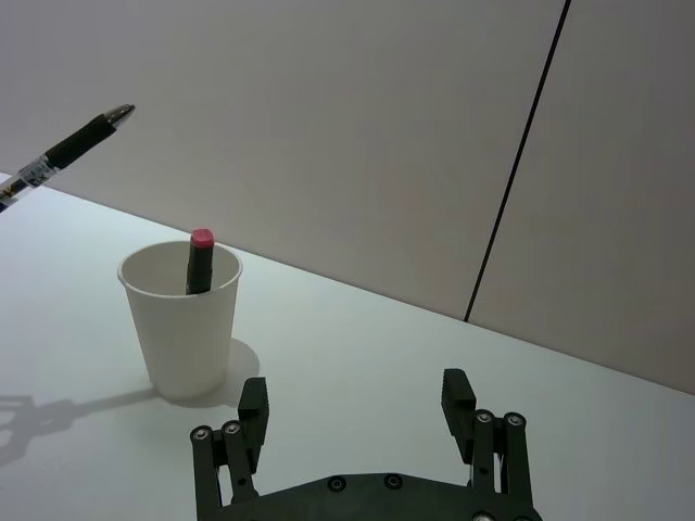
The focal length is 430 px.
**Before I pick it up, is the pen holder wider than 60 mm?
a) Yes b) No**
a

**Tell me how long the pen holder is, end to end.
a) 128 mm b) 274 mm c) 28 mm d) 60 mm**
a

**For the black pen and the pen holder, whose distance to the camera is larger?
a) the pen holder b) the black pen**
a

